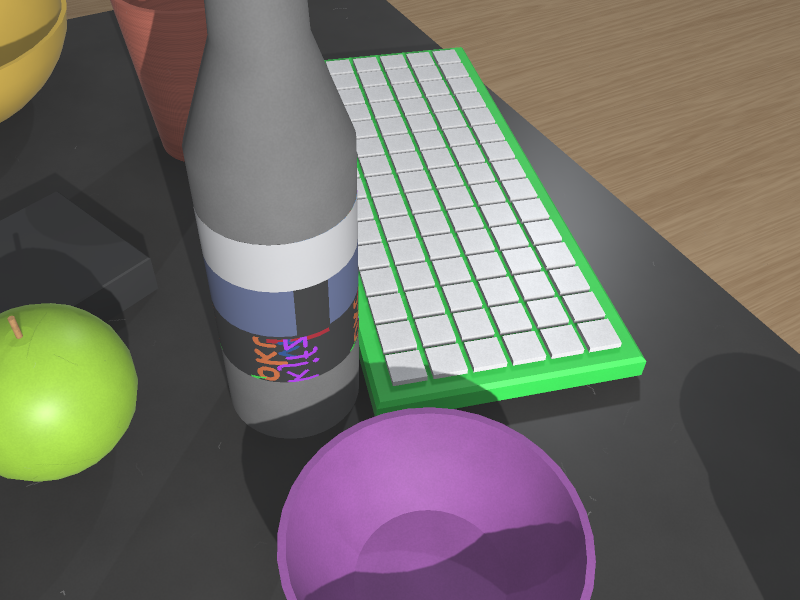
**Question:** What's the straight distance from the spot at (705, 506) over to the keyboard at (463, 248)? Tell me briefly.
**Answer:** Roughly 17.1 cm.

**Question:** The keyboard at (463, 248) — depth? Tell me briefly.
**Answer:** About 42.6 cm.

**Question:** Could you check which is nearer to the camera, the spot at (515, 116) or the spot at (705, 506)? Answer in a sentence.
**Answer:** The spot at (705, 506) is closer to the camera.

**Question:** Depth of the spot at (387, 512) from the viewer? Tell me briefly.
**Answer:** About 32.8 cm.

**Question:** What's the depth to the spot at (757, 303)? Tell me briefly.
**Answer:** Looks like 134.7 cm.

